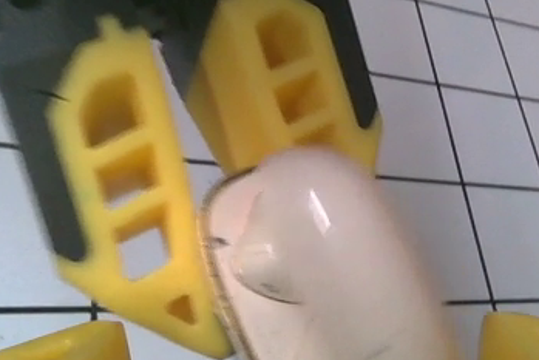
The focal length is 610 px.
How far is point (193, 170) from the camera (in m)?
0.42
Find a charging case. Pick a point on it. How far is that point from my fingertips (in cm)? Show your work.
Where the fingertips would meet: at (301, 349), depth ≈ 9.3 cm
Charging case: at (335, 312), depth ≈ 9.1 cm
Forward = object depth - fingertip depth = 9.1 - 9.3 = -0.2 cm
Right of the fingertips ≈ 0.5 cm
Down from the fingertips ≈ -0.6 cm
Distance = √(forward² + right² + down²) = √((-0.2)² + 0.5² + (-0.6)²) = 0.8 cm
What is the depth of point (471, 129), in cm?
55.8
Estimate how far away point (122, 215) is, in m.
0.10
